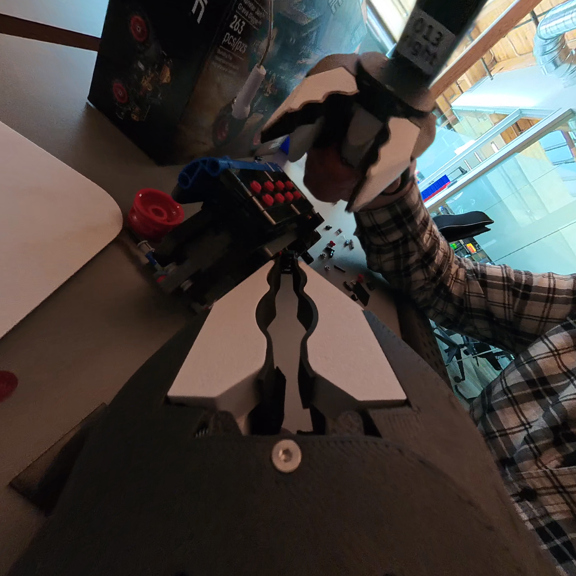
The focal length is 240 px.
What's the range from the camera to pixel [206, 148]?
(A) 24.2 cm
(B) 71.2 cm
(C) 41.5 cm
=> A
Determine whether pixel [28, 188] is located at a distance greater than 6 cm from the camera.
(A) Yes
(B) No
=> A
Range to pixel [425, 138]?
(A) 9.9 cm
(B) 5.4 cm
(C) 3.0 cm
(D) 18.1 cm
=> D
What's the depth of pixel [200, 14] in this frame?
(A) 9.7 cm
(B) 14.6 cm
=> B
